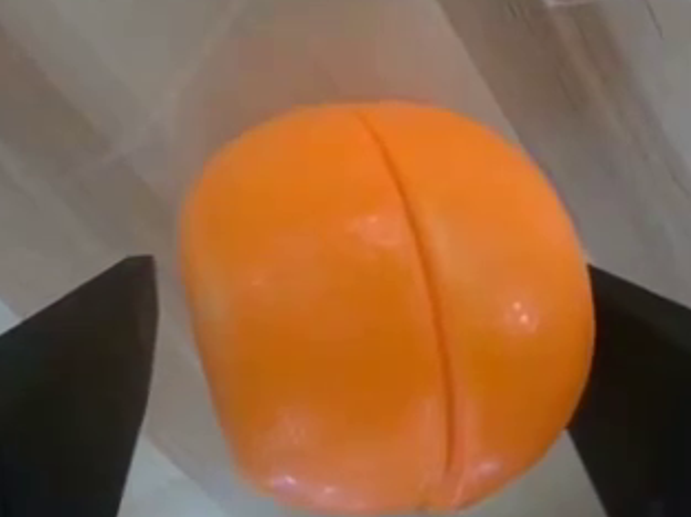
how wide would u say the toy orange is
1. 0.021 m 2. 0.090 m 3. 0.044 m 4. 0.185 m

3. 0.044 m

